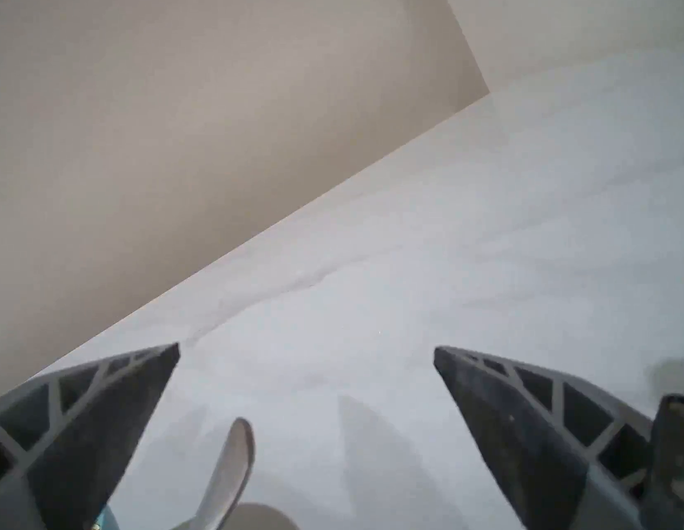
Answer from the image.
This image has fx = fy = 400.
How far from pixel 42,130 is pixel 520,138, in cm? 87.1 cm
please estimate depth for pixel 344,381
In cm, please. 25.0 cm
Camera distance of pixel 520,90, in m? 0.714 m
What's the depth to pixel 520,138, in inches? 18.7 in
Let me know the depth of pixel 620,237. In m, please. 0.232 m
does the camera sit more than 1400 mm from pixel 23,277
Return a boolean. false
